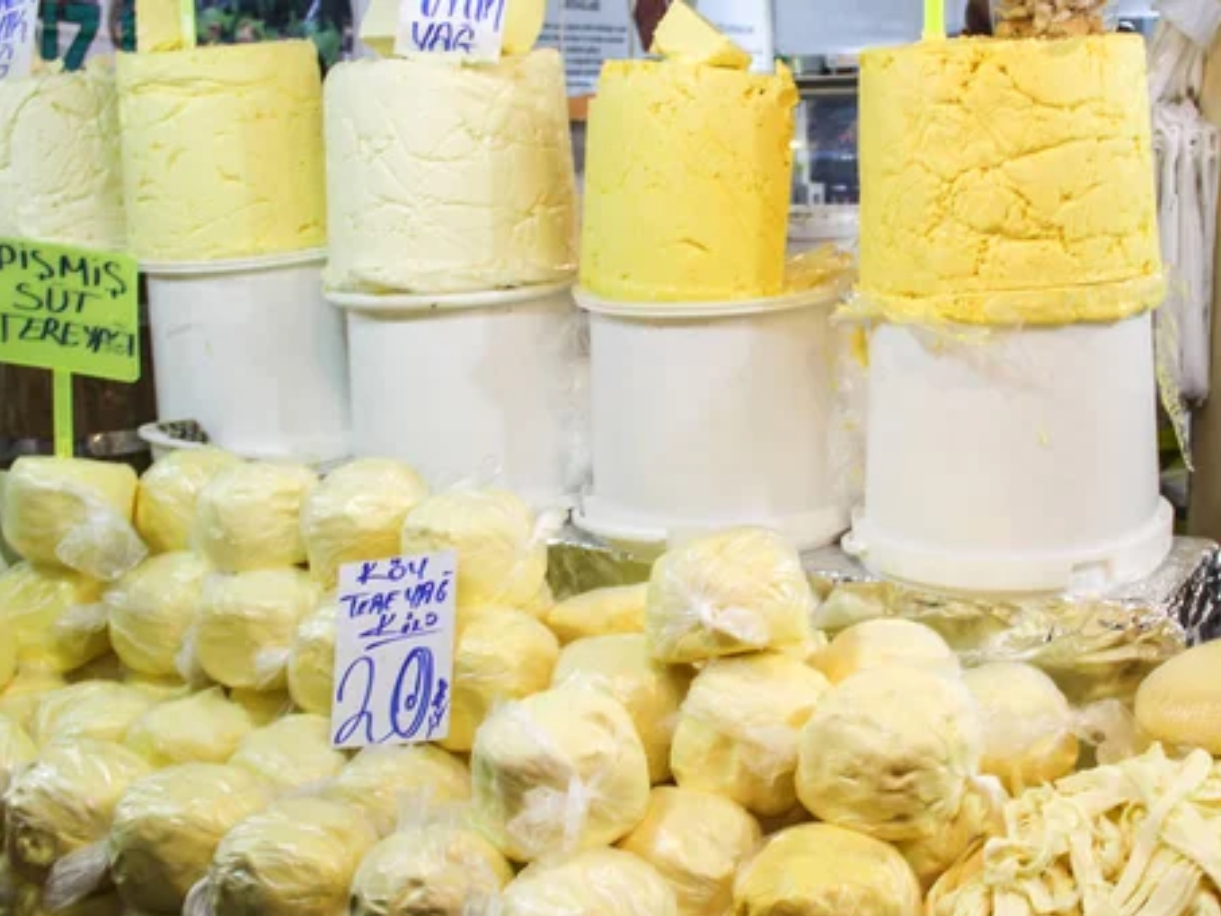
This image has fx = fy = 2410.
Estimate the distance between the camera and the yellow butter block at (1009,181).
About 6.4 feet from the camera.
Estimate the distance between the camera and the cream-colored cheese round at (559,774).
About 5.5 feet from the camera.
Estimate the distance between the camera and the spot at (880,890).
About 5.3 feet from the camera.
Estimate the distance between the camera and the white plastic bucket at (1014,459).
About 6.7 feet from the camera.
